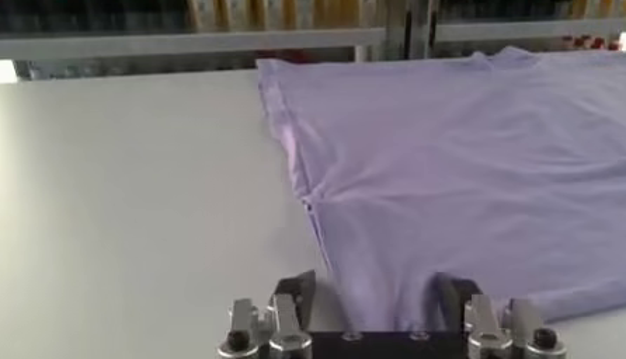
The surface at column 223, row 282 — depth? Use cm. Depth: 24.0 centimetres.
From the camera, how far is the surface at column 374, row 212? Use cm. Around 28.6 centimetres.
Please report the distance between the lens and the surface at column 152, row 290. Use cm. Its depth is about 23.6 centimetres.
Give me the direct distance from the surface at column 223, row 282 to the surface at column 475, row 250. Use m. The distance is about 0.138 metres.
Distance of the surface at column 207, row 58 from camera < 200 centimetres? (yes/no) yes
